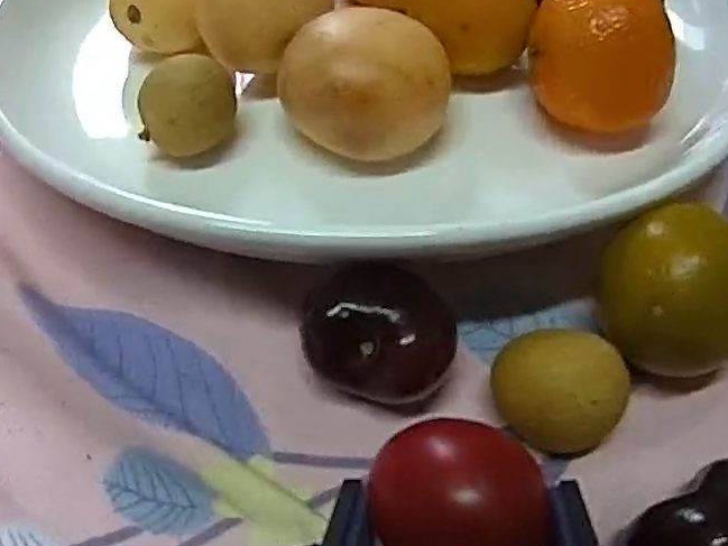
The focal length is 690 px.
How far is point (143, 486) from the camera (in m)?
0.13
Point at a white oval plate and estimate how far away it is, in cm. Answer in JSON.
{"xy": [716, 94], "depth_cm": 19.0}
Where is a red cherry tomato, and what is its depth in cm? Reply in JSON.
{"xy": [458, 503], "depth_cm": 10.8}
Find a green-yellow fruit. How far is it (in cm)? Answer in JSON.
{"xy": [679, 290], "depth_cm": 13.5}
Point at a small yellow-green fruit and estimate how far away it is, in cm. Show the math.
Location: (561, 391)
Endpoints: (513, 339), (609, 436)
Apparent size = √((609 - 513)² + (436 - 339)²) = 136 px
True size ≈ 2.8 cm
Depth = focal length · true size / apparent size = 690 · 2.8 / 136 = 14.2 cm
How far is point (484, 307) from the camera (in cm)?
16.4
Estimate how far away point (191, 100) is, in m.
0.16
